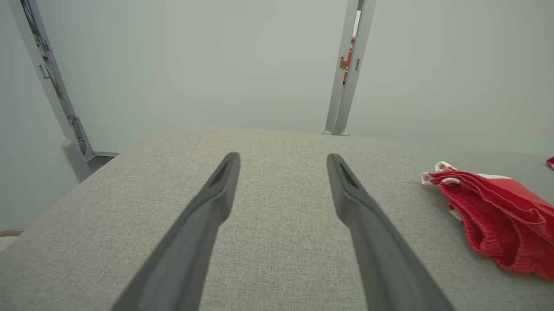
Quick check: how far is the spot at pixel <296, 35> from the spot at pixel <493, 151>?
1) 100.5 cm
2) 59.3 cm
2)
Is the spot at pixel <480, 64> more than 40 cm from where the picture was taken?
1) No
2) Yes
2)
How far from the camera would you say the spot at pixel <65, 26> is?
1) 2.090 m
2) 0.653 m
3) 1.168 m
2)
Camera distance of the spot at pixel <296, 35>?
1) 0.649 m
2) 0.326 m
1)
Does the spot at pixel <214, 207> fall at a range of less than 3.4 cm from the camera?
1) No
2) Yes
1)
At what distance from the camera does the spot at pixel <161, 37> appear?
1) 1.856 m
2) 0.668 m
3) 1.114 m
2)
